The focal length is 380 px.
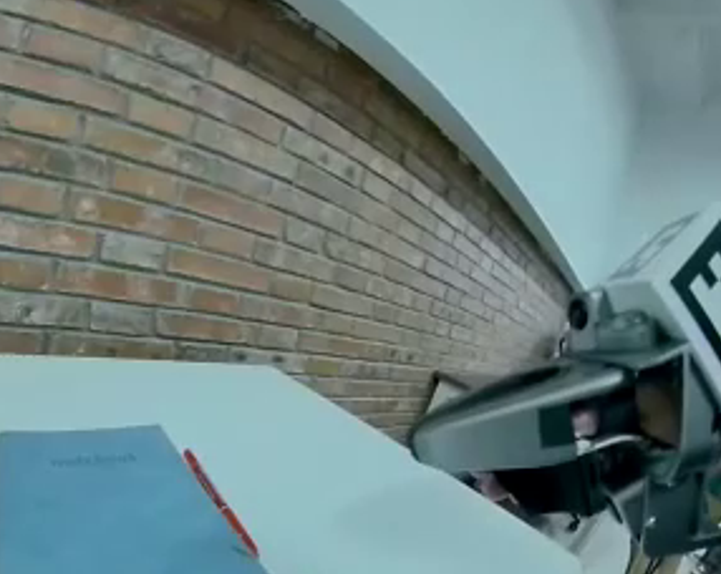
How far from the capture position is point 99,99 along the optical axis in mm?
512

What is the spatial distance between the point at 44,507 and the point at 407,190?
42.49 inches

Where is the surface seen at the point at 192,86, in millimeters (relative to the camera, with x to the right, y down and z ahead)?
(-270, -366, 624)

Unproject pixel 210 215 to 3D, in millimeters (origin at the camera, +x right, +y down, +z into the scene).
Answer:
(-271, -143, 688)

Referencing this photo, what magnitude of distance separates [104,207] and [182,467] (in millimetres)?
478

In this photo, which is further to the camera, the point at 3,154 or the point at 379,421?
the point at 379,421

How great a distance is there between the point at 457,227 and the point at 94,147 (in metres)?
1.101

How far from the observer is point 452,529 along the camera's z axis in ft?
1.103

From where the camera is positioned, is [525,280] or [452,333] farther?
[525,280]

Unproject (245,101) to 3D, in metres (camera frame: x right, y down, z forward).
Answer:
(-0.200, -0.360, 0.705)

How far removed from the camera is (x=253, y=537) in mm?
227

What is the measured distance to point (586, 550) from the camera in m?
1.909

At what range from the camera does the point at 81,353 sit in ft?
1.753

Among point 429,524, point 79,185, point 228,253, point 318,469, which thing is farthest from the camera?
point 228,253

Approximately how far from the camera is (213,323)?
28.70 inches

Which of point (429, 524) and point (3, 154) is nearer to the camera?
point (429, 524)

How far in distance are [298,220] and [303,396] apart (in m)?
0.412

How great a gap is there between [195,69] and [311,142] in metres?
0.285

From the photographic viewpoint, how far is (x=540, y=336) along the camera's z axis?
2419mm

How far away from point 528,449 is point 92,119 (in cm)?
68.7

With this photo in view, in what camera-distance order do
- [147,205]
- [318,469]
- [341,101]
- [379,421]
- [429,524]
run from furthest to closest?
[379,421] > [341,101] > [147,205] > [318,469] > [429,524]

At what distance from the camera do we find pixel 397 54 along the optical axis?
0.793 metres

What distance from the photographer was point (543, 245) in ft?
6.246
